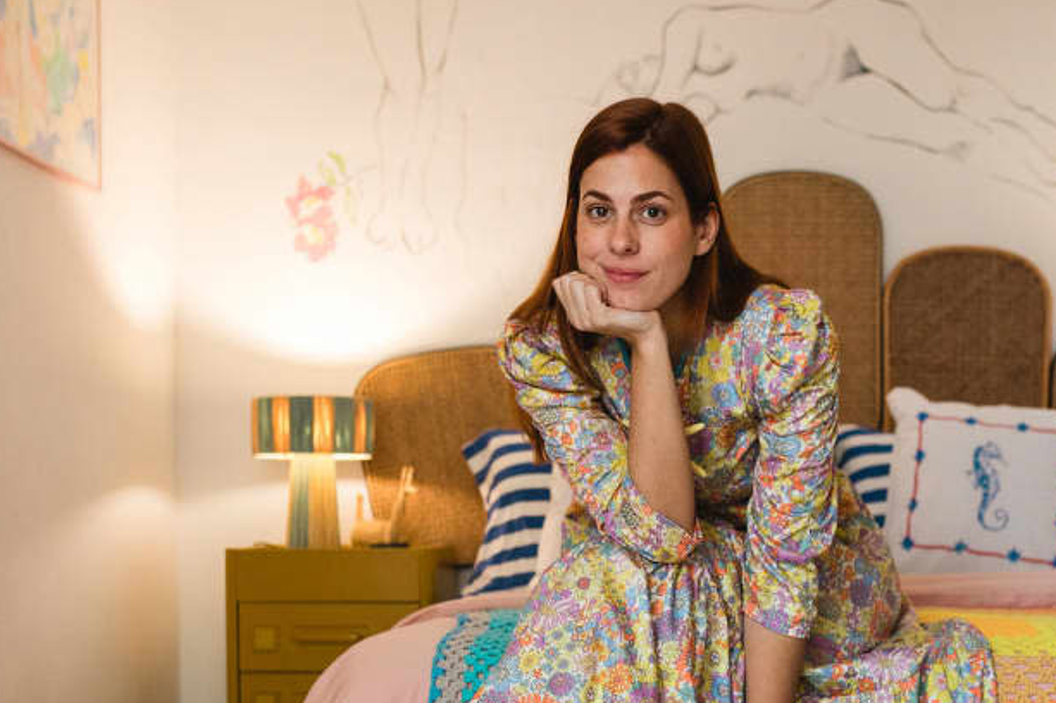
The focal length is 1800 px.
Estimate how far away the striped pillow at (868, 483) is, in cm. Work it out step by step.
Opposite edges: (888, 432), (878, 526)
Physical size ≈ 19.8 cm
Size in pixels = √((888 - 878)² + (526 - 432)²) = 95 px
Depth = focal length × physical size / size in pixels = 1800 × 19.8 / 95 = 375.2 cm
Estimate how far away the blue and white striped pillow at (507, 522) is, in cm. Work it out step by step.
Opposite edges: (507, 429), (509, 591)
Physical size ≈ 33.7 cm
Size in pixels = √((509 - 507)² + (591 - 429)²) = 162 px
Depth = focal length × physical size / size in pixels = 1800 × 33.7 / 162 = 374.4 cm
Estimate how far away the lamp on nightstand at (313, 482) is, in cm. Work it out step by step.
Opposite edges: (312, 395), (312, 549)
Physical size ≈ 34.7 cm
Size in pixels = 549 - 395 = 154 px
Depth = focal length × physical size / size in pixels = 1800 × 34.7 / 154 = 405.6 cm
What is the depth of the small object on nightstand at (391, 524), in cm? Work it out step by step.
Opposite edges: (405, 466), (391, 546)
Physical size ≈ 19.1 cm
Size in pixels = √((405 - 391)² + (546 - 466)²) = 81 px
Depth = focal length × physical size / size in pixels = 1800 × 19.1 / 81 = 424.4 cm
